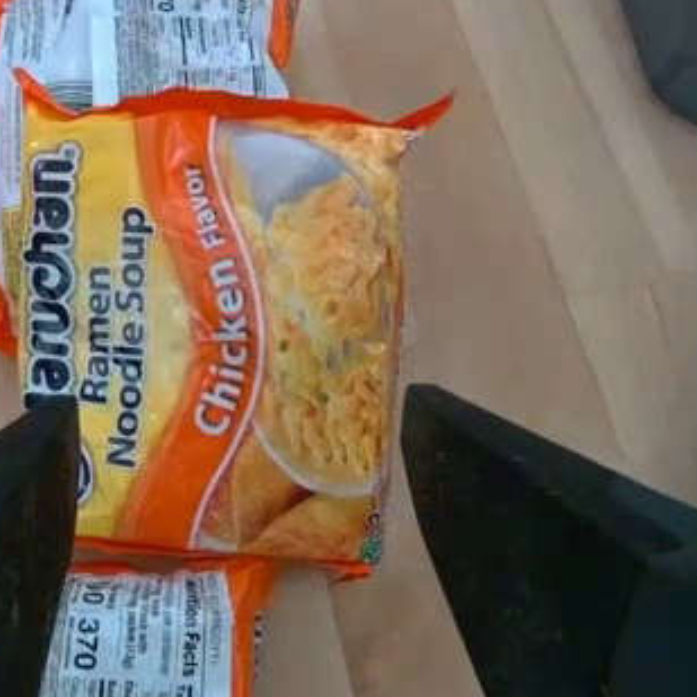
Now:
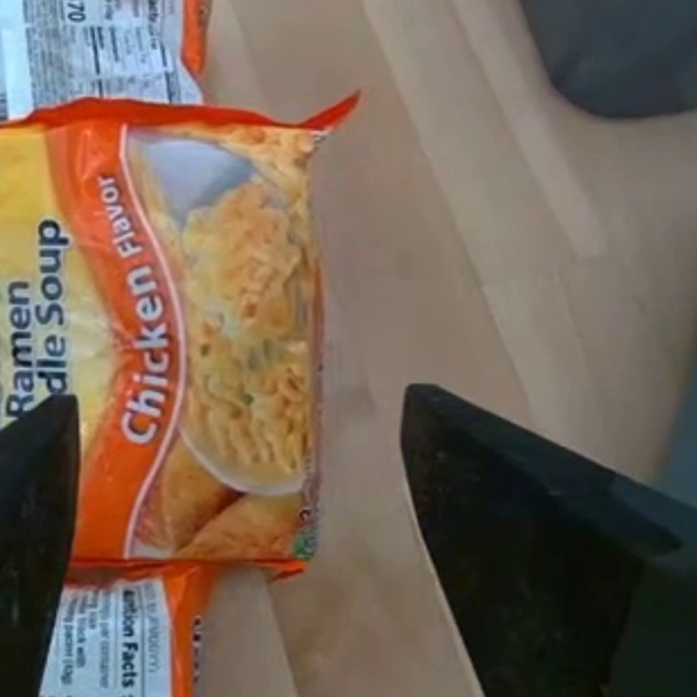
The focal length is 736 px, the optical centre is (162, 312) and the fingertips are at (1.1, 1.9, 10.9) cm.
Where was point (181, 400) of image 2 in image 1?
[257, 395]
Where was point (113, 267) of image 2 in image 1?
[196, 258]
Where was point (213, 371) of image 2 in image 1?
[290, 367]
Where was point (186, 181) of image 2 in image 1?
[273, 175]
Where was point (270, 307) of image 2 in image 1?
[352, 307]
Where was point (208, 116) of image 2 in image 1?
[298, 111]
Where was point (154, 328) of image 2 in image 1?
[233, 321]
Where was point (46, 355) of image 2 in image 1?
[123, 342]
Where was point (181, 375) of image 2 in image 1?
[258, 370]
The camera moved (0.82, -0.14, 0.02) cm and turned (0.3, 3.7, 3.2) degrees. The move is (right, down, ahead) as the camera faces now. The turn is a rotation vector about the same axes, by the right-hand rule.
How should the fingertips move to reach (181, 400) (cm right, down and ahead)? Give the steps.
Same point in image 1: (257, 395)
Lens distortion: small
Without the rotation = (257, 395) rotated by (-0.3, -3.7, -3.2) degrees = (214, 394)
Parallax in x = 214 - 181 = 33 px
Pixels from centre = 214 - 162 = 52 px
Depth = (focal length * move right - pixels from centre * move ahead) / parallax = (736 * 0.82 - 52 * 0.02) / 33 = (603.52 - 1.04) / 33 = 602.48 / 33 = 18.3 cm
Right of the camera = (x - centre x) * depth / focal length = (181 - 162) * 18.3 / 736 = 0.5 cm
Down from the camera = (y - centre y) * depth / focal length = (400 - 312) * 18.3 / 736 = 2.2 cm
From the fingertips = (right, down, depth) - fingertips = (0.5, 2.2, 18.3) - (1.1, 1.9, 10.9) = (-0.6, 0.3, 7.4) cm
Would closing now pinch that exact spot? no
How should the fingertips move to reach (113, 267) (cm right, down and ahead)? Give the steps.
Same point in image 1: (196, 258)
Lens distortion: small
Without the rotation = (196, 258) rotated by (-0.3, -3.7, -3.2) degrees = (146, 261)
Parallax in x = 146 - 113 = 33 px
Pixels from centre = 146 - 162 = -16 px
Depth = (focal length * move right - pixels from centre * move ahead) / parallax = (736 * 0.82 - (-16) * 0.02) / 33 = (603.52 - (-0.32)) / 33 = 603.84 / 33 = 18.3 cm
Right of the camera = (x - centre x) * depth / focal length = (113 - 162) * 18.3 / 736 = -1.2 cm
Down from the camera = (y - centre y) * depth / focal length = (267 - 312) * 18.3 / 736 = -1.1 cm
From the fingertips = (right, down, depth) - fingertips = (-1.2, -1.1, 18.3) - (1.1, 1.9, 10.9) = (-2.3, -3.0, 7.4) cm
Would closing now pinch that exact spot? no
